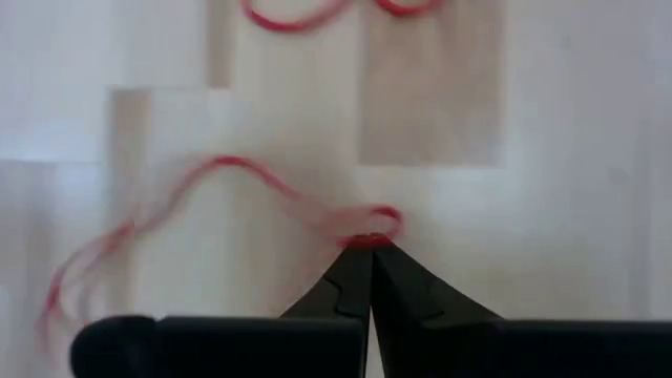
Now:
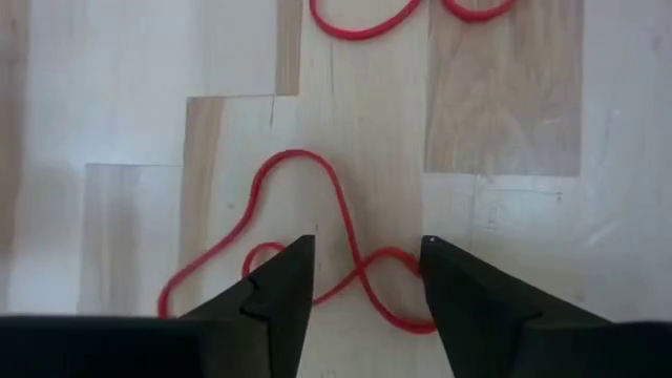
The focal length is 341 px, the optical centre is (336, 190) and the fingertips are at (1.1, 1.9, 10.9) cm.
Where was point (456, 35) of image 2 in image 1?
[386, 28]
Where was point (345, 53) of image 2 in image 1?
[277, 43]
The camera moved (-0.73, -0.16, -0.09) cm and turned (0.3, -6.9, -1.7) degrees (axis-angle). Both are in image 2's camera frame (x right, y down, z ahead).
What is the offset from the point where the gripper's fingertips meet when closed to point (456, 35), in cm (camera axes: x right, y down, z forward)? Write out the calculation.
Same point in image 1: (386, 28)
Lens distortion: small
Without the rotation = (386, 28) rotated by (-0.3, 6.9, 1.7) degrees = (434, 28)
Disparity in x = 434 - 456 = -22 px
Pixels from centre = 434 - 336 = 98 px
Depth = (focal length × move right - pixels from centre × move ahead) / disparity = (341 × (-0.73) - 98 × (-0.09)) / (-22) = (-248.93 - (-8.82)) / (-22) = -240.11 / (-22) = 10.9 cm
Right of the camera = (x - centre x) × depth / focal length = (456 - 336) × 10.9 / 341 = 3.8 cm
Down from the camera = (y - centre y) × depth / focal length = (35 - 190) × 10.9 / 341 = -5.0 cm
Offset = (right, down, depth) - fingertips = (3.8, -5.0, 10.9) - (1.1, 1.9, 10.9) = (2.7, -6.9, 0.0) cm
Between the fingers? no
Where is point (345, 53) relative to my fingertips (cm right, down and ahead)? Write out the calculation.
Same point in image 1: (277, 43)
Lens distortion: small
Without the rotation = (277, 43) rotated by (-0.3, 6.9, 1.7) degrees = (323, 46)
Disparity in x = 323 - 345 = -22 px
Pixels from centre = 323 - 336 = -13 px
Depth = (focal length × move right - pixels from centre × move ahead) / disparity = (341 × (-0.73) - (-13) × (-0.09)) / (-22) = (-248.93 - 1.17) / (-22) = -250.1 / (-22) = 11.4 cm
Right of the camera = (x - centre x) × depth / focal length = (345 - 336) × 11.4 / 341 = 0.3 cm
Down from the camera = (y - centre y) × depth / focal length = (53 - 190) × 11.4 / 341 = -4.6 cm
Offset = (right, down, depth) - fingertips = (0.3, -4.6, 11.4) - (1.1, 1.9, 10.9) = (-0.8, -6.5, 0.5) cm
Between the fingers? no
